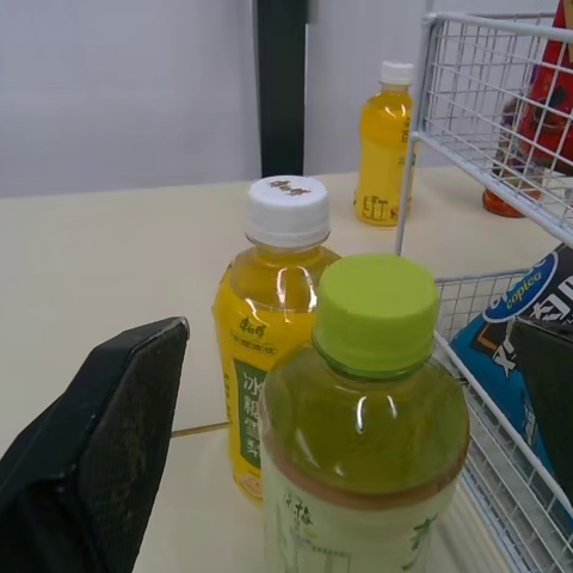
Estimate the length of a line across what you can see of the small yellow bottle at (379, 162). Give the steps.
Physical size ≈ 15.6 cm
Edges: (371, 224), (393, 63)
Apparent size = √((393 - 371)² + (224 - 63)²) = 162 px
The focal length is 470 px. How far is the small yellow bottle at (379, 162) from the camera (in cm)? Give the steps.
Distance = focal length · physical size / apparent size = 470 · 15.6 / 162 = 45.3 cm
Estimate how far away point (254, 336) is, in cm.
17.0
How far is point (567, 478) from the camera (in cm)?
8.1
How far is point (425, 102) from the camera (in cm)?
21.9
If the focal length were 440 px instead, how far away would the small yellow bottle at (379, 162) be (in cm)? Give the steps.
Distance = focal length · physical size / apparent size = 440 · 15.6 / 162 = 42.4 cm
